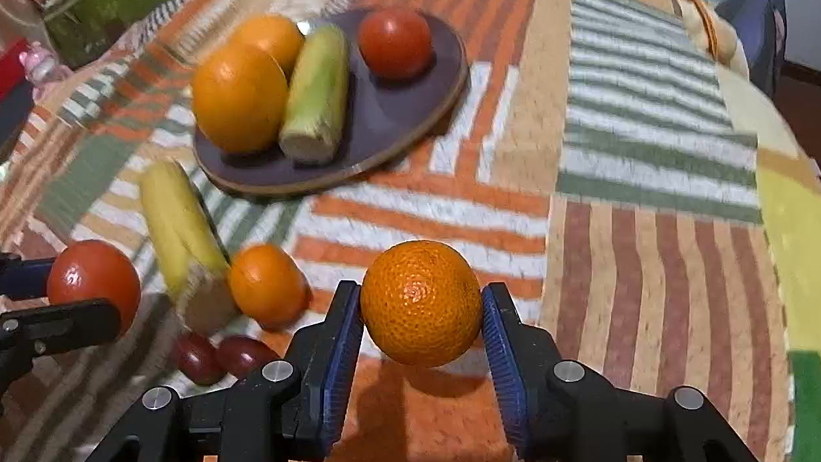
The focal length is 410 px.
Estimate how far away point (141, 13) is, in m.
1.174
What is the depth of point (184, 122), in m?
0.281
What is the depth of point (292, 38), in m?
0.263
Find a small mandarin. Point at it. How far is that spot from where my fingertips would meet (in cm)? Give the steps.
Where the fingertips would meet: at (421, 309), depth ≈ 12.9 cm
Small mandarin: at (422, 302), depth ≈ 10.1 cm
Forward = object depth − fingertip depth = 10.1 − 12.9 = -2.8 cm
Right of the fingertips ≈ 0.0 cm
Down from the fingertips ≈ -1.0 cm
Total distance = √(forward² + right² + down²) = √((-2.8)² + 0.0² + (-1.0)²) = 3.0 cm
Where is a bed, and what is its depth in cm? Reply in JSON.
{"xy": [648, 169], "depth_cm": 19.2}
